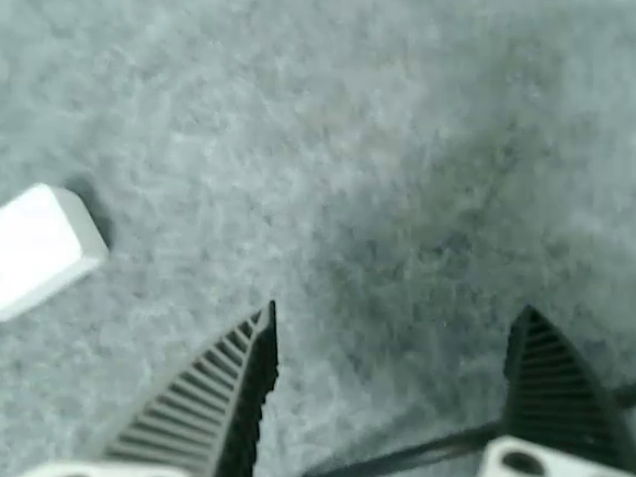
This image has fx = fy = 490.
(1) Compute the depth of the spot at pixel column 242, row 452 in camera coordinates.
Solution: Estimated at 4 in.
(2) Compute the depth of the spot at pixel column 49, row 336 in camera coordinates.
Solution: Estimated at 7 in.
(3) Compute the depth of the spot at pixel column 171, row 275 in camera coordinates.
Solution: Estimated at 7 in.
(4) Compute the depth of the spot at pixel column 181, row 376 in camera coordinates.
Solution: Estimated at 4 in.
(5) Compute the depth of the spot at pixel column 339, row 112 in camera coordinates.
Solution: Estimated at 7 in.
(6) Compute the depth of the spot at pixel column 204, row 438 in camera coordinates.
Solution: Estimated at 3 in.
